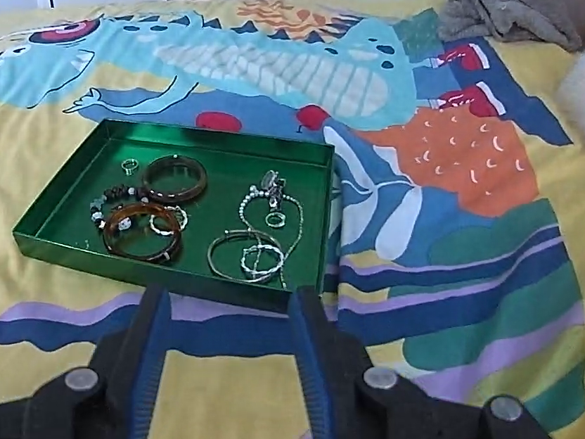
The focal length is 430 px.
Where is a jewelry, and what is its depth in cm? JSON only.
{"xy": [171, 164], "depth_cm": 51.7}
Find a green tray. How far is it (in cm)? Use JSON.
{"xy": [81, 180], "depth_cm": 50.2}
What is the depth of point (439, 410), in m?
0.070
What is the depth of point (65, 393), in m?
0.071
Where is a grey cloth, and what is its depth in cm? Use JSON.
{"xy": [496, 2], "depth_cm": 66.2}
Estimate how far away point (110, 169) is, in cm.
51.6
